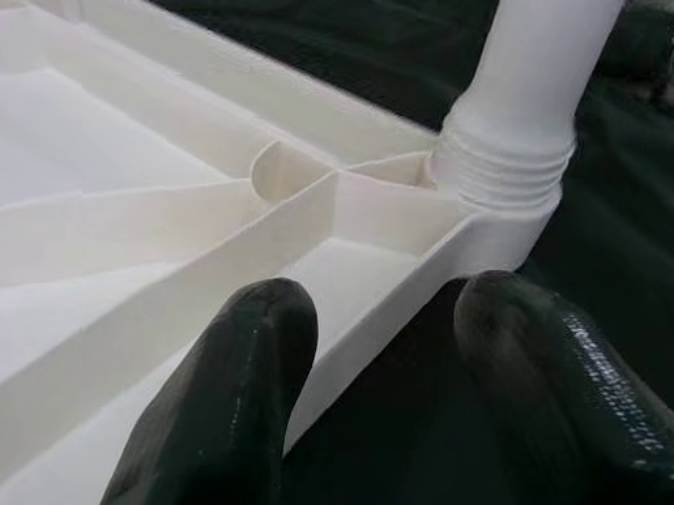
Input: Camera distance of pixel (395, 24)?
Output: 0.402 metres
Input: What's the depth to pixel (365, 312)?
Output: 0.165 metres
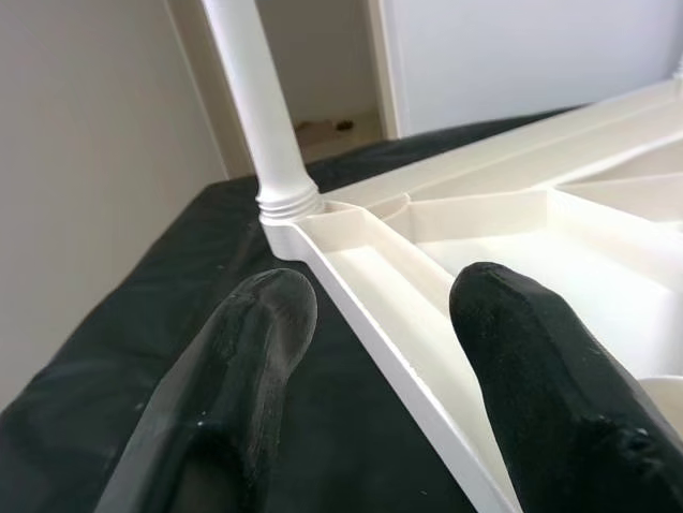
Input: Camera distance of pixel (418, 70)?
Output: 0.586 metres
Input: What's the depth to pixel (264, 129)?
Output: 0.303 metres
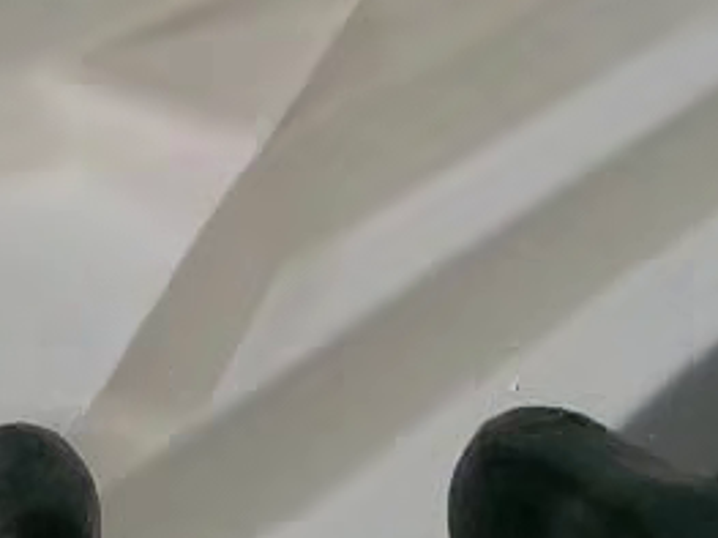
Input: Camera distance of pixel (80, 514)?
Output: 0.087 metres
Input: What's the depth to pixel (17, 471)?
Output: 0.082 metres
